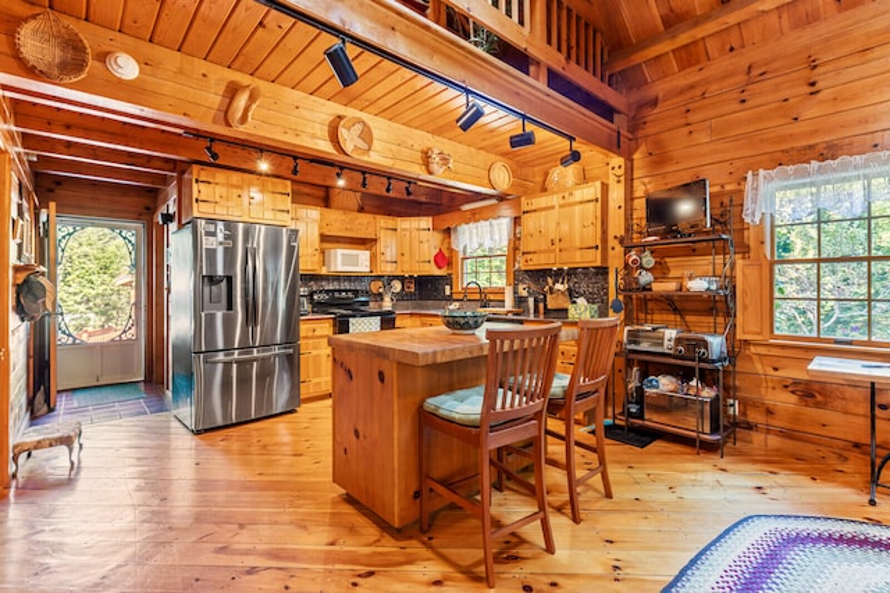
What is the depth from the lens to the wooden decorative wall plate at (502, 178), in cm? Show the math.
Opposite edges: (500, 161), (500, 192)
Real size across the line of sight ≈ 32.3 cm
Apparent size = 192 - 161 = 31 px
Focal length ≈ 430 px
Depth = focal length * real size / apparent size = 430 * 32.3 / 31 = 448.0 cm
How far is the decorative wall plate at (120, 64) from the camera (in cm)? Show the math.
Opposite edges: (105, 65), (139, 65)
Real size across the line of sight ≈ 17.7 cm
Apparent size = 139 - 105 = 34 px
Depth = focal length * real size / apparent size = 430 * 17.7 / 34 = 223.9 cm
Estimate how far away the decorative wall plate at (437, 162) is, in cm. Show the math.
Opposite edges: (425, 161), (453, 161)
Real size across the line of sight ≈ 24.6 cm
Apparent size = 453 - 425 = 28 px
Depth = focal length * real size / apparent size = 430 * 24.6 / 28 = 377.8 cm
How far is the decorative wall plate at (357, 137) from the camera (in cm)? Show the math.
Opposite edges: (355, 116), (355, 157)
Real size across the line of sight ≈ 30.4 cm
Apparent size = 157 - 116 = 41 px
Depth = focal length * real size / apparent size = 430 * 30.4 / 41 = 318.8 cm
